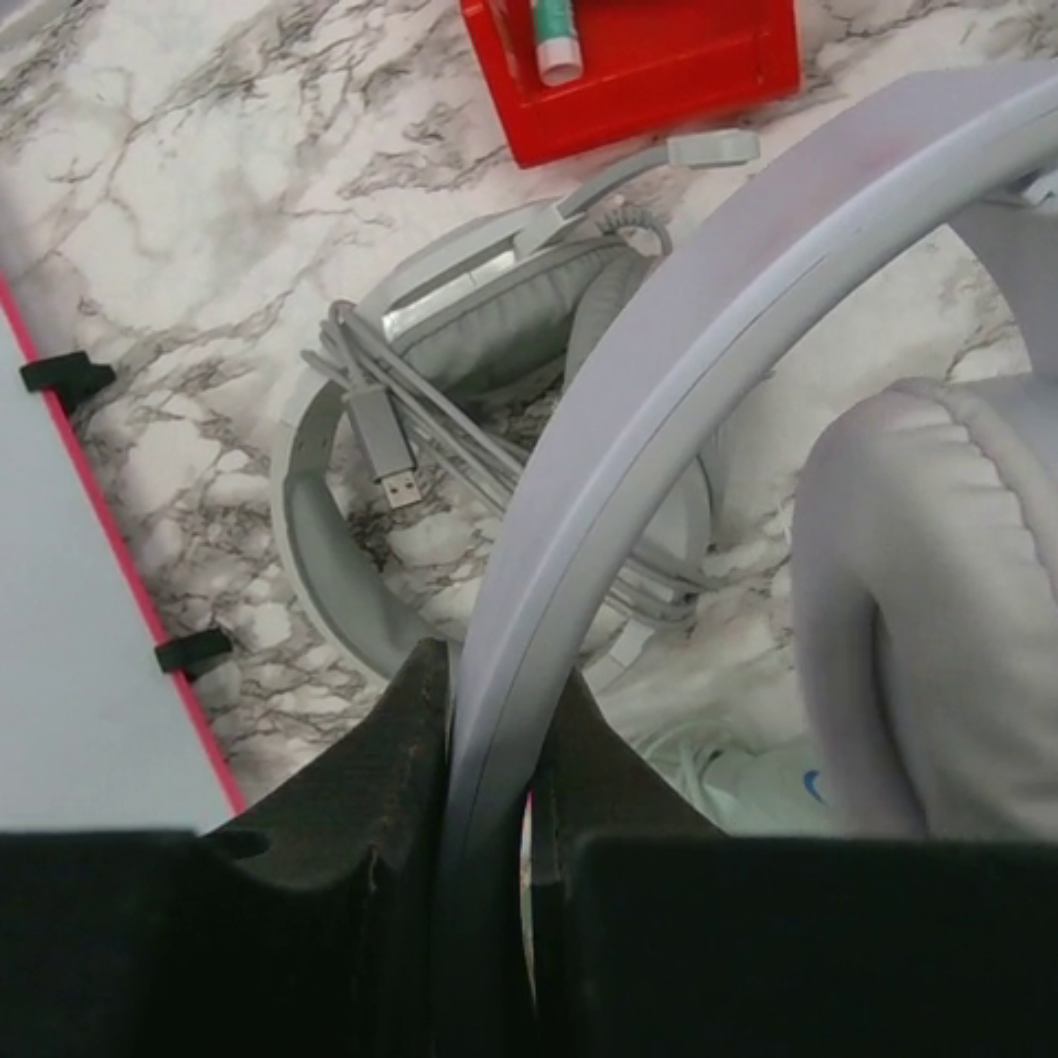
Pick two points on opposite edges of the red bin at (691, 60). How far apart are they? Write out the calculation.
Physical span ≈ 12.3 cm
Edge pixels: (488, 83), (799, 83)
Span in the image = 799 − 488 = 311 px
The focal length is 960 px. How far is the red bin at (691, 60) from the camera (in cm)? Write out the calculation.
Distance = focal length × physical span ÷ span in the image = 960 × 12.3 ÷ 311 = 38.0 cm
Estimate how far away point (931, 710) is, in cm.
10.8
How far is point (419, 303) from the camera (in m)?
0.350
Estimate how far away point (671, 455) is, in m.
0.086
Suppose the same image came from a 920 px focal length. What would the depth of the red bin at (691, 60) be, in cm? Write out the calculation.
Distance = focal length × physical span ÷ span in the image = 920 × 12.3 ÷ 311 = 36.4 cm
